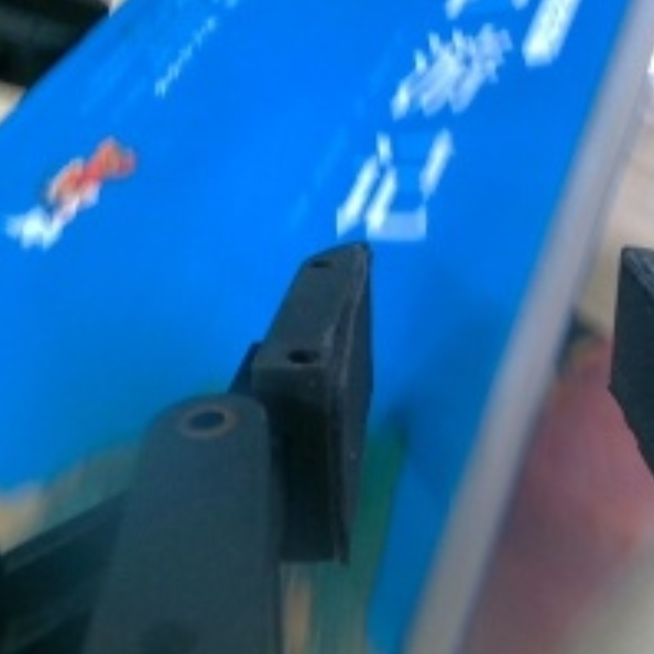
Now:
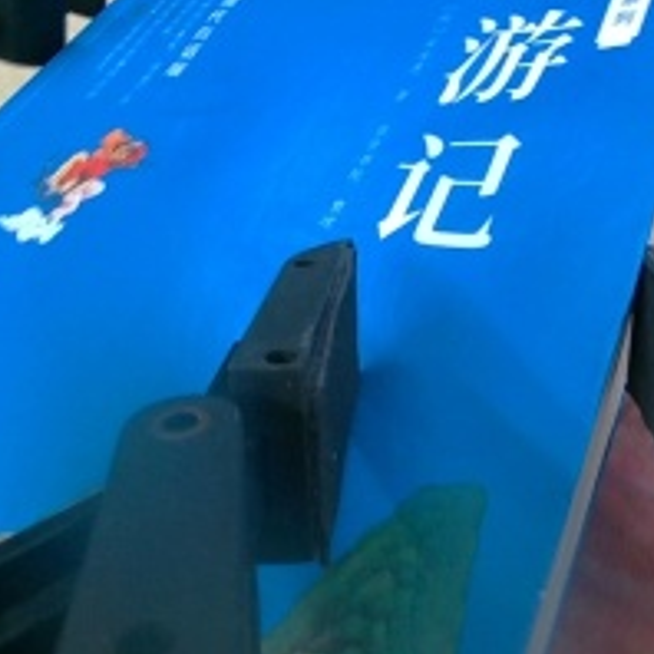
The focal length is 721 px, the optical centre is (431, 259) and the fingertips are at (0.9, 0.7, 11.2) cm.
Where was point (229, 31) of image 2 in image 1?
[209, 50]
